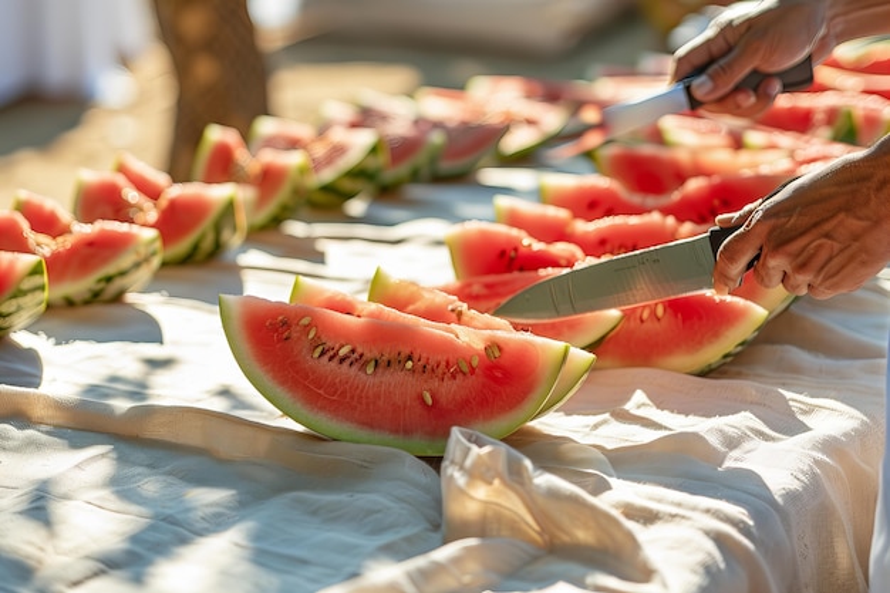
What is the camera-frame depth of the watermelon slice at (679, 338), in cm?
187.8
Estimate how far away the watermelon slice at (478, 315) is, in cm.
181.4
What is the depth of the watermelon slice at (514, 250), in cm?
206.6
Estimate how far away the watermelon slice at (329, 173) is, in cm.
276.0
